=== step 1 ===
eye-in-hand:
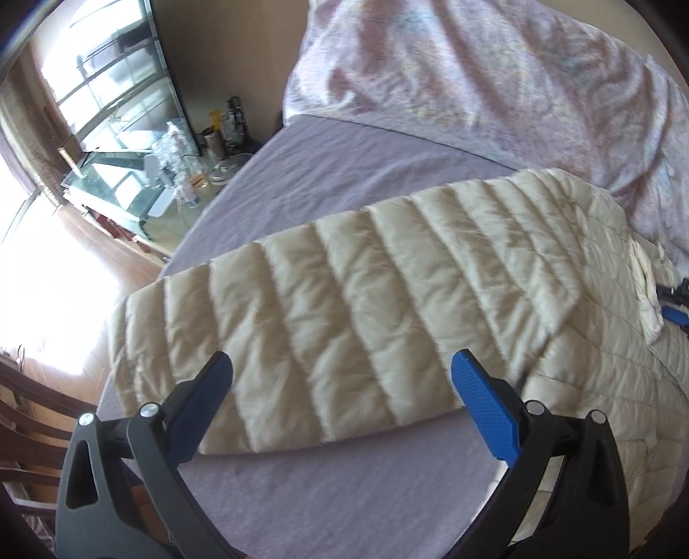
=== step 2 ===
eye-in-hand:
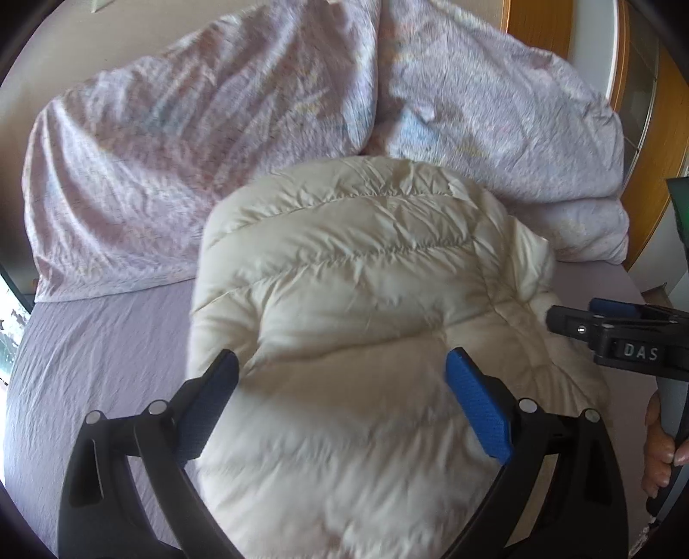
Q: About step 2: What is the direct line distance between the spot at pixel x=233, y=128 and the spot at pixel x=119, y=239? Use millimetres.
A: 186 mm
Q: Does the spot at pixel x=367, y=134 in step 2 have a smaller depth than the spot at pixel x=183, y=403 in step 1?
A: no
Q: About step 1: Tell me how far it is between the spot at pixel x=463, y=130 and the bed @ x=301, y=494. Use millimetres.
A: 422 mm
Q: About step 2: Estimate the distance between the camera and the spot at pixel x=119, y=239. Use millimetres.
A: 224 mm
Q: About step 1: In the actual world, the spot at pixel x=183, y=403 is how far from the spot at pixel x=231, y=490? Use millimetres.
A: 132 mm
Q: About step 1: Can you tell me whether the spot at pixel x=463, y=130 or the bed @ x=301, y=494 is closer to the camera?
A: the bed @ x=301, y=494
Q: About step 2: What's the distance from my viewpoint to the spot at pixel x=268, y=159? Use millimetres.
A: 225 mm
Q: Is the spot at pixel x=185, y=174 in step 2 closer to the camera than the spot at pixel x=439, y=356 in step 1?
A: no
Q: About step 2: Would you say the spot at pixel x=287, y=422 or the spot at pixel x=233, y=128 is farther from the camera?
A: the spot at pixel x=233, y=128
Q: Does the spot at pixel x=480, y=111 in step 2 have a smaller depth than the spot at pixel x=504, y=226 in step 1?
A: no
